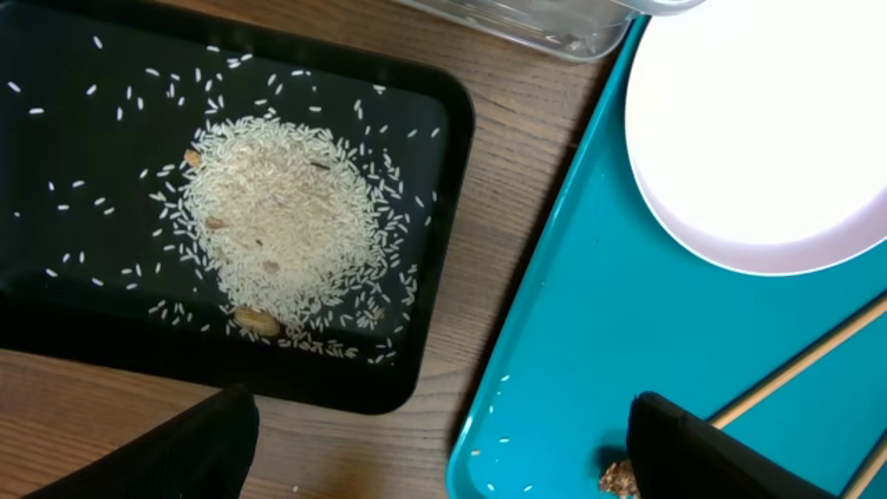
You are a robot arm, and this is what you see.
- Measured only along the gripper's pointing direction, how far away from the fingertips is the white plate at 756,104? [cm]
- ~18.8cm
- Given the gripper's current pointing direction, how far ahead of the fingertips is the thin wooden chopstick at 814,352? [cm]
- ~15.8cm
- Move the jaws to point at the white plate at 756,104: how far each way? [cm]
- right 17.3cm; up 3.6cm
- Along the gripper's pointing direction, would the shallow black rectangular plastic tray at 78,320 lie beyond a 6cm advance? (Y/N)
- Y
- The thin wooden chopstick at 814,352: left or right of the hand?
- right
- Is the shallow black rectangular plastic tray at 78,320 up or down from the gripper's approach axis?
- down
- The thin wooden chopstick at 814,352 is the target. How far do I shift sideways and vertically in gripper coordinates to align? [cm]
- right 23.8cm; down 11.2cm
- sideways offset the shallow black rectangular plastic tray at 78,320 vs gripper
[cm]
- left 22.1cm
